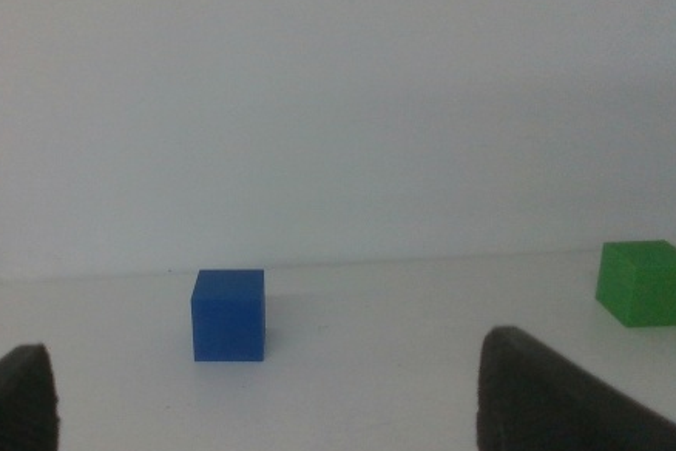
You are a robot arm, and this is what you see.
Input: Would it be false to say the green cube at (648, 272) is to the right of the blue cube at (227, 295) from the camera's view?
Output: No
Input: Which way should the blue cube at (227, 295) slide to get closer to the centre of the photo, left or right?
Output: Right
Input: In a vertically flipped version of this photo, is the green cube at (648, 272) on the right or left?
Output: Right
